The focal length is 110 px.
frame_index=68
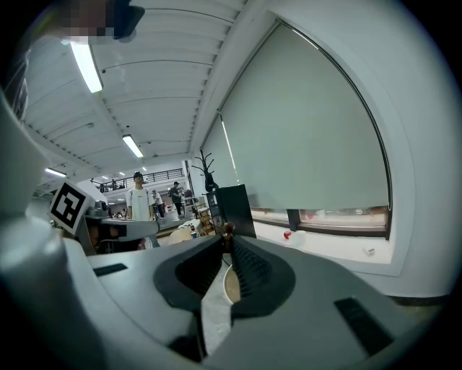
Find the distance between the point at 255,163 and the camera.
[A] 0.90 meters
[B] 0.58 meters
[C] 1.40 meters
C
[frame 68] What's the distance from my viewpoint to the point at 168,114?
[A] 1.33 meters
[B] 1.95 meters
B
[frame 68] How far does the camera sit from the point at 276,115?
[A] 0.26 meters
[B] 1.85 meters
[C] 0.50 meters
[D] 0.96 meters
D
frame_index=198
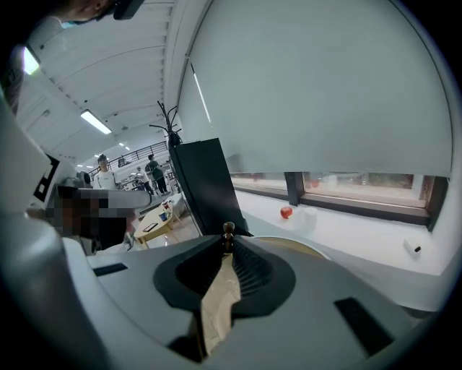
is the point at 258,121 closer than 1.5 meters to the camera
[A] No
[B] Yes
B
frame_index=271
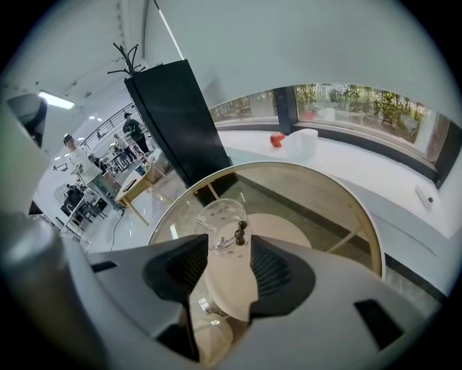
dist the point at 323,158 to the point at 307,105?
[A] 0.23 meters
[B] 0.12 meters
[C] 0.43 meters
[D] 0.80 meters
C
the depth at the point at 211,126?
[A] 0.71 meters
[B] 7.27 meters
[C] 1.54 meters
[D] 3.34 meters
A
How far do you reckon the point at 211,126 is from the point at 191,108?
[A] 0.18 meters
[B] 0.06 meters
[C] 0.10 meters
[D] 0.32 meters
A
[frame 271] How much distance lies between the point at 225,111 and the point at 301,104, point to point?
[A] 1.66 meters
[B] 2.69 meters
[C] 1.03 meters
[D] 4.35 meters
C
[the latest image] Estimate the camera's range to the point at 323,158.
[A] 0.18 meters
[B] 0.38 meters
B
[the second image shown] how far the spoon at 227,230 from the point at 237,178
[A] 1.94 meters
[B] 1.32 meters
A
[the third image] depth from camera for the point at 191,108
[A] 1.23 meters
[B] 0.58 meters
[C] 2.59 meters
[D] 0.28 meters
B
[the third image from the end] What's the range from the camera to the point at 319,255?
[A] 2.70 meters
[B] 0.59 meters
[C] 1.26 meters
B
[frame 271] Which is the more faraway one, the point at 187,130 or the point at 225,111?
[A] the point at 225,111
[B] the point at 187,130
A
